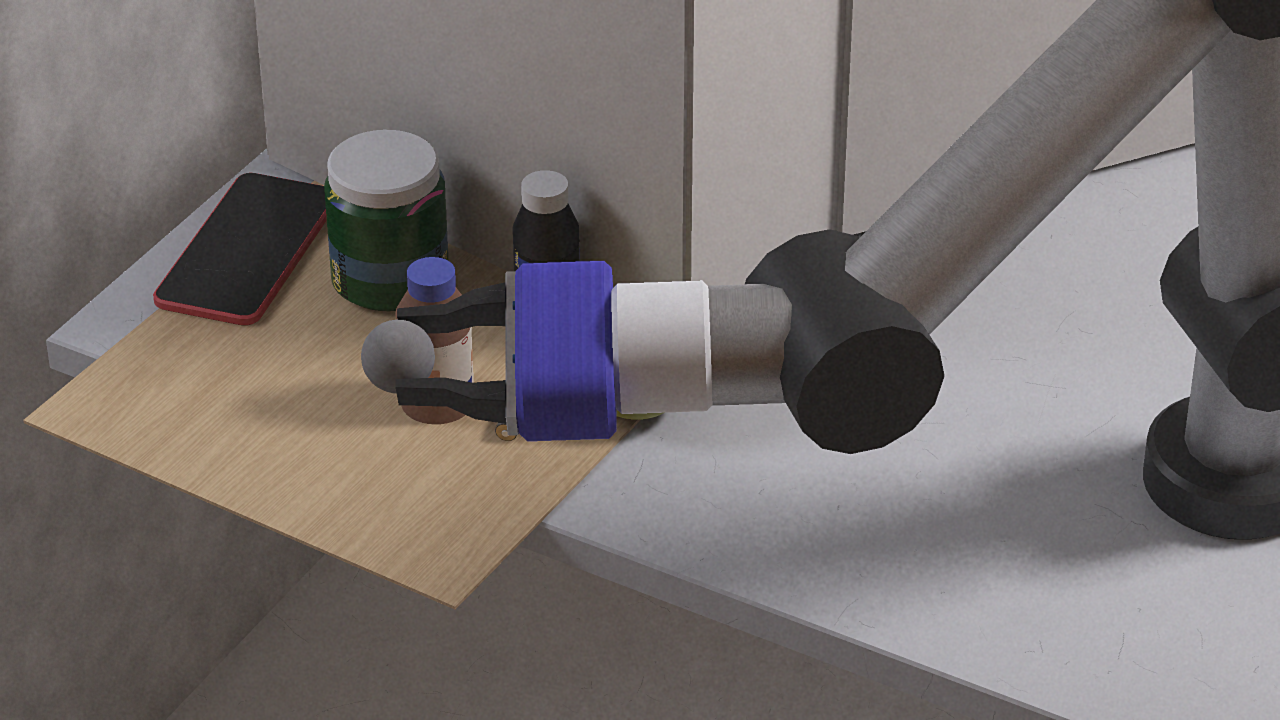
depth from camera for the ball near (396, 354)
Round it.
Roughly 1.7m.
how far apart the jar near (383, 214) and the surface at (841, 214)
Round it.
Roughly 0.3m.
Check whether the distance from the camera to the surface at (361, 83) exceeds 1m. Reply YES or NO.
YES.
From the camera, how far is the surface at (184, 208)? Round it.
Roughly 2.9m.
